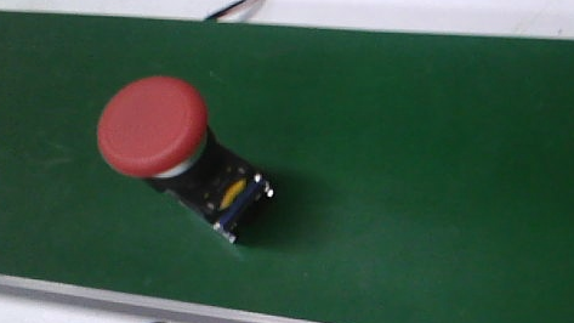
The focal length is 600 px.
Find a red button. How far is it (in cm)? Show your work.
Location: (152, 126)
Opposite edges: (100, 151), (203, 99)
Span in the image = √((203 − 100)² + (151 − 99)²) = 115 px
True span ≈ 3.7 cm
Depth = focal length × true span / span in the image = 600 × 3.7 / 115 = 19.3 cm
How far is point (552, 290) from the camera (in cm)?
23.4
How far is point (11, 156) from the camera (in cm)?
29.7
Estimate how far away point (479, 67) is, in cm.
27.8
